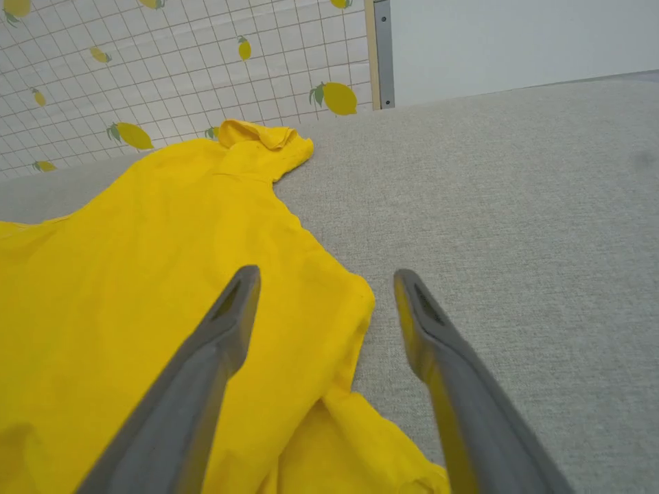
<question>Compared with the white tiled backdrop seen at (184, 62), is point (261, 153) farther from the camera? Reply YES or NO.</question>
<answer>NO.</answer>
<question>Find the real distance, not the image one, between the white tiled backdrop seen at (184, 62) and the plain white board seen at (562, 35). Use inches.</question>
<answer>39.2 inches.</answer>
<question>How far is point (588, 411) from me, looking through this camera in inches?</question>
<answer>5.6 inches.</answer>
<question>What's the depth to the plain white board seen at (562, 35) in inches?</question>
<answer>36.0 inches.</answer>
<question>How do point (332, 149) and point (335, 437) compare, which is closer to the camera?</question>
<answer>Point (335, 437).</answer>
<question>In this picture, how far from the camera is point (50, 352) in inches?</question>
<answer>7.4 inches.</answer>
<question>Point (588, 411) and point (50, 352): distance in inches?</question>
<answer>10.9 inches.</answer>
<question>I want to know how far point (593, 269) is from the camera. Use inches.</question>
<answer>7.5 inches.</answer>
